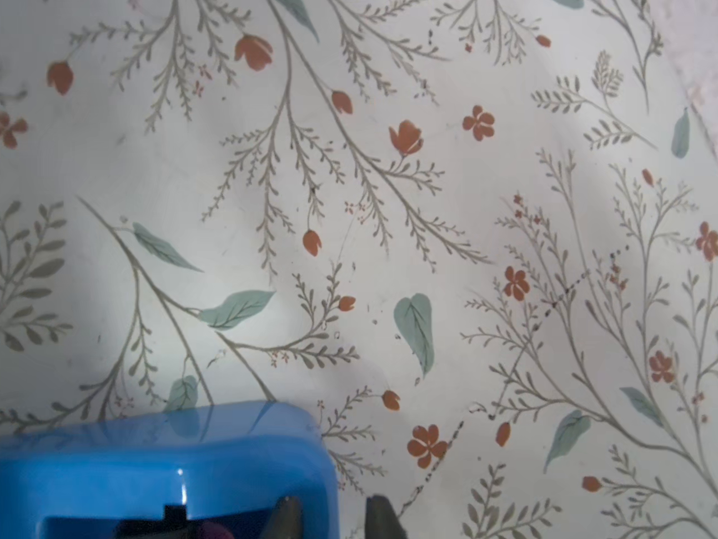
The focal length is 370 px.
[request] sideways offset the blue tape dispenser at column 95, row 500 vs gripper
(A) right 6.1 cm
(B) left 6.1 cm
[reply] B
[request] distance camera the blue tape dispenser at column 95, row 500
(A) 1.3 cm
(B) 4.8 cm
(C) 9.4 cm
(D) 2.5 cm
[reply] C
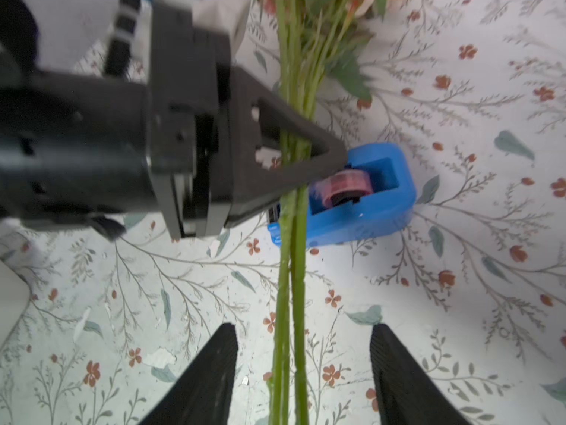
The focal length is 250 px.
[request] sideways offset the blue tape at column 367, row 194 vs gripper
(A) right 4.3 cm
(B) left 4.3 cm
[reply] A
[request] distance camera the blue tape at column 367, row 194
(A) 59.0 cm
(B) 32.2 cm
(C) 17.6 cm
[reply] C
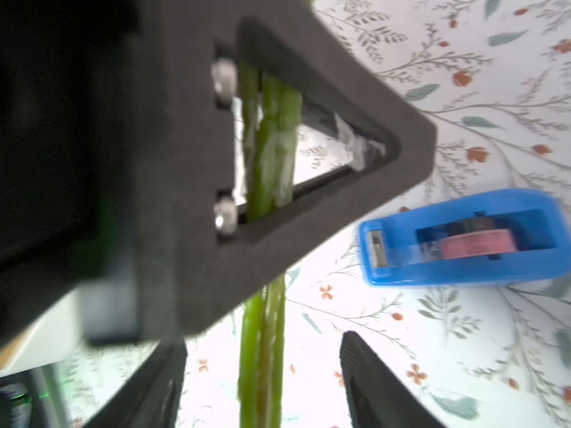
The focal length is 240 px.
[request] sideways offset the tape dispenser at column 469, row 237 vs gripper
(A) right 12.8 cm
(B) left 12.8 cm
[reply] A
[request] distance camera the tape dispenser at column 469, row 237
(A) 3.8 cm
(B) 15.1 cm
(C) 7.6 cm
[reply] B
